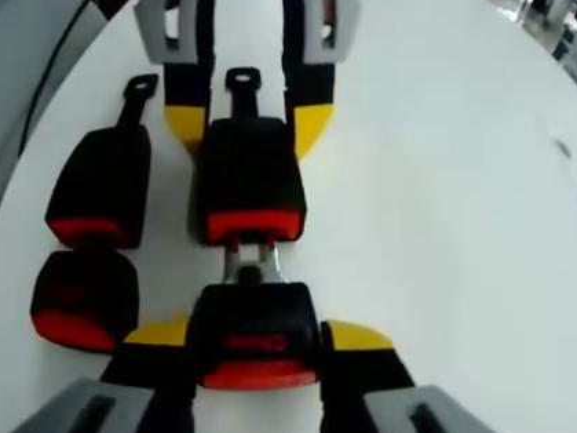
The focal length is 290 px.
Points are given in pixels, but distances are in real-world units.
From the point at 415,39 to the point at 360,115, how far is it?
0.215 metres

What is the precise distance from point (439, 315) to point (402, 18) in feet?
1.349

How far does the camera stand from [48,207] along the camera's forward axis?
111mm

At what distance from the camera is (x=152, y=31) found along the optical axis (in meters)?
0.094

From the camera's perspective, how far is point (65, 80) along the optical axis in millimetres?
203

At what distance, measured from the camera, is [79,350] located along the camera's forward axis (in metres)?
0.109

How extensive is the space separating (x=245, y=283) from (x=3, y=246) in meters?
0.169

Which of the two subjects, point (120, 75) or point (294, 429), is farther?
point (120, 75)

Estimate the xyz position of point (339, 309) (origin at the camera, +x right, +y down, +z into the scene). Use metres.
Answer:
(0.027, 0.047, 0.142)

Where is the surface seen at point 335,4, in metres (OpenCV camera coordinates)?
(0.023, -0.088, 0.098)

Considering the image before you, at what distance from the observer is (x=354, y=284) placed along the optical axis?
5.86 inches

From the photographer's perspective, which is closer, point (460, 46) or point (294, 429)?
point (294, 429)

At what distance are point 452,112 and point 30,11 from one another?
44.9 cm

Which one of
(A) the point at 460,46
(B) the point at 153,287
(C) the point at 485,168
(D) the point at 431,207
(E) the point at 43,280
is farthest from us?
(A) the point at 460,46

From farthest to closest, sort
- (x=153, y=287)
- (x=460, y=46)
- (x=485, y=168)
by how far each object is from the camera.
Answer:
(x=460, y=46) → (x=485, y=168) → (x=153, y=287)

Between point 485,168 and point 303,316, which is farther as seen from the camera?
point 485,168

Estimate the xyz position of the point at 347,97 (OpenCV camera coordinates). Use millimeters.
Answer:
(51, -96, 221)

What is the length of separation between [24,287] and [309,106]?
0.639 feet

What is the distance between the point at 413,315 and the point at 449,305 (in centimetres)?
2.7

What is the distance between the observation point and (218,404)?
0.112 metres

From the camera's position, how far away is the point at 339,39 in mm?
111

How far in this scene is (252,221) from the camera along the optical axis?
0.131 metres

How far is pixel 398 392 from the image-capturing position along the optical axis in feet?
0.202
